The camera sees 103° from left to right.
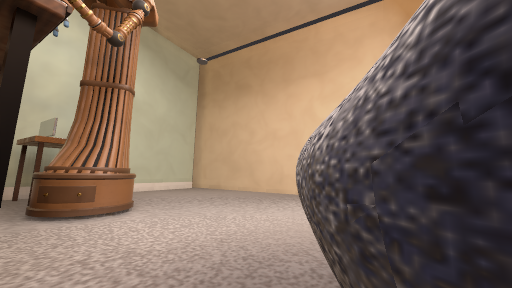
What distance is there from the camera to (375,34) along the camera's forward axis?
9.202ft

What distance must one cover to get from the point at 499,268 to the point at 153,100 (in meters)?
3.885

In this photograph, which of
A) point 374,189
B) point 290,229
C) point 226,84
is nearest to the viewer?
point 374,189

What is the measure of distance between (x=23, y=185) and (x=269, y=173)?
2.897 metres

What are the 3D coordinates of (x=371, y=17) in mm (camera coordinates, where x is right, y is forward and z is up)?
(1621, 2861, 1775)

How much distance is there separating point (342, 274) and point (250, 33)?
3912 millimetres

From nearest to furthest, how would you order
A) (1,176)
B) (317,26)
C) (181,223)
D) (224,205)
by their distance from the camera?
(1,176), (181,223), (224,205), (317,26)

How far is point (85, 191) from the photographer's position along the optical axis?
1288mm

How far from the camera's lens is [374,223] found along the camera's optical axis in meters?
0.149

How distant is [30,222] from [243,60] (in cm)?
360.4

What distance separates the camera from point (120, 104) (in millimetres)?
1670

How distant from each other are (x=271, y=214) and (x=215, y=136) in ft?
9.040

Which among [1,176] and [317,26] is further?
[317,26]

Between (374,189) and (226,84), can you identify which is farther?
(226,84)

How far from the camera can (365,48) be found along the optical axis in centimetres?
284.5

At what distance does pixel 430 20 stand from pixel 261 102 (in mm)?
3520

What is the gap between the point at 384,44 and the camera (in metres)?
2.732

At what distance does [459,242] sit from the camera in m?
0.101

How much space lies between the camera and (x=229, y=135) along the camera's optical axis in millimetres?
3854

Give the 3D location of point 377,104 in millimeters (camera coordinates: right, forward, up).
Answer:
(97, 163, 32)

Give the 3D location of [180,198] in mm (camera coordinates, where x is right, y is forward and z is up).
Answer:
(-868, 2342, -626)

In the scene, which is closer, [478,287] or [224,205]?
[478,287]

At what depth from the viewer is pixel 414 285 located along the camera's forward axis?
0.121 meters
